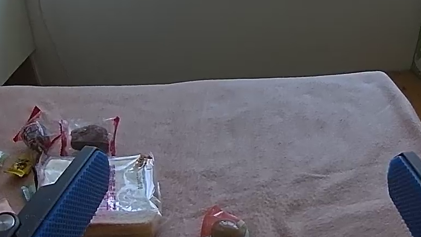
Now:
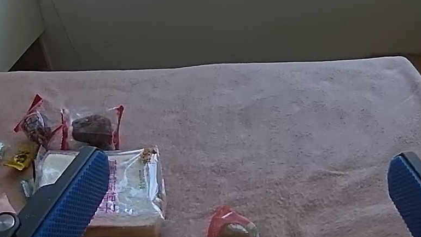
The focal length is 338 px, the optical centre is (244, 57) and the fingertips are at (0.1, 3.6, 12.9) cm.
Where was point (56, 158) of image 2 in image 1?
[56, 162]
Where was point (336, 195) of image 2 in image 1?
[318, 195]
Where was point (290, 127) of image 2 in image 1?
[273, 136]
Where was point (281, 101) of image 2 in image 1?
[265, 113]
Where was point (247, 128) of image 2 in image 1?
[233, 138]
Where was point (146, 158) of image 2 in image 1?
[142, 163]
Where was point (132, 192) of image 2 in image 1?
[130, 193]
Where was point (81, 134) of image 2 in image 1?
[79, 143]
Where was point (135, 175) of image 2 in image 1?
[133, 178]
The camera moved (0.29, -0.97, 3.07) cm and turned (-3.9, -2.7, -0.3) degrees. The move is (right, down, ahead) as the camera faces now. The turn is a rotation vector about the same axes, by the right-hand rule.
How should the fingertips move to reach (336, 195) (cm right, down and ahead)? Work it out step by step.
In image 1: (318, 195)
Lens distortion: large, but it has little effect on this depth
Without the rotation = (318, 195) rotated by (3.9, 2.7, 0.3) degrees = (332, 171)
Shift in y = 171 - 195 = -24 px
Pixels from centre = 171 - 57 = 114 px
Depth = (focal length · move down - pixels from centre · move ahead) / shift = (338 · (-0.97) - 114 · 3.07) / (-24) = (-327.86 - 349.98) / (-24) = -677.84 / (-24) = 28.2 cm
Right of the camera ≈ 8.4 cm
Down from the camera ≈ 12.6 cm
Offset = (right, down, depth) - fingertips = (8.4, 12.6, 28.2) - (0.1, 3.6, 12.9) = (8.3, 9.0, 15.3) cm
Is that point where the fingertips would close? no
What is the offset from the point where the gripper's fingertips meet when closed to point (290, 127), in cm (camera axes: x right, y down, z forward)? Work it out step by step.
In image 1: (273, 136)
Lens distortion: small
Without the rotation = (273, 136) rotated by (3.9, 2.7, 0.3) degrees = (288, 113)
Shift in y = 113 - 127 = -14 px
Pixels from centre = 113 - 57 = 56 px
Depth = (focal length · move down - pixels from centre · move ahead) / shift = (338 · (-0.97) - 56 · 3.07) / (-14) = (-327.86 - 171.92) / (-14) = -499.78 / (-14) = 35.7 cm
Right of the camera ≈ 4.9 cm
Down from the camera ≈ 7.6 cm
Offset = (right, down, depth) - fingertips = (4.9, 7.6, 35.7) - (0.1, 3.6, 12.9) = (4.8, 4.0, 22.8) cm
Is that point where the fingertips would close? no
